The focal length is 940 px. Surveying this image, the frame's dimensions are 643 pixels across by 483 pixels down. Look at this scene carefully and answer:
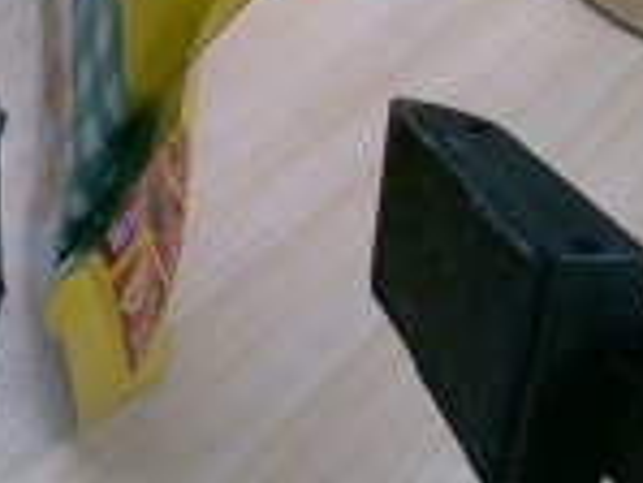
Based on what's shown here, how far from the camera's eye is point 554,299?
8.2cm

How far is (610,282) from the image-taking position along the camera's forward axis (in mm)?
82

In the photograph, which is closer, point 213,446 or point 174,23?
point 174,23

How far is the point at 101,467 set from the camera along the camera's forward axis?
165 mm

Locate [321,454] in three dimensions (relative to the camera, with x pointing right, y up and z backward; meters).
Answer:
(-0.001, -0.039, -0.180)

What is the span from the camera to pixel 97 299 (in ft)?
0.45

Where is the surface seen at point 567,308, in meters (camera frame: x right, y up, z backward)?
(0.019, -0.005, -0.082)

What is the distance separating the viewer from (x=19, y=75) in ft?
0.70

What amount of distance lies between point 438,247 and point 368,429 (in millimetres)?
95

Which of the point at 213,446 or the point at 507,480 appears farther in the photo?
the point at 213,446

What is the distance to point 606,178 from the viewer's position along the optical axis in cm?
24.5

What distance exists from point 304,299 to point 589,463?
4.46 inches

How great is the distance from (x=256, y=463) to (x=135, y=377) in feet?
0.09

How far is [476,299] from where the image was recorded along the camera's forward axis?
0.294 feet

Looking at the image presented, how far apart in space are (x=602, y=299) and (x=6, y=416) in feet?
0.39

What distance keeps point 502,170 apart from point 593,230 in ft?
0.04

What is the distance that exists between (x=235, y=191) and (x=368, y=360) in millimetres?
48

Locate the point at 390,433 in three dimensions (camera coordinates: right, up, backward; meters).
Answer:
(0.012, -0.036, -0.186)

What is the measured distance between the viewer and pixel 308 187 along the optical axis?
217 millimetres

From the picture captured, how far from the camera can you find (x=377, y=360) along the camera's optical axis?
0.20 meters
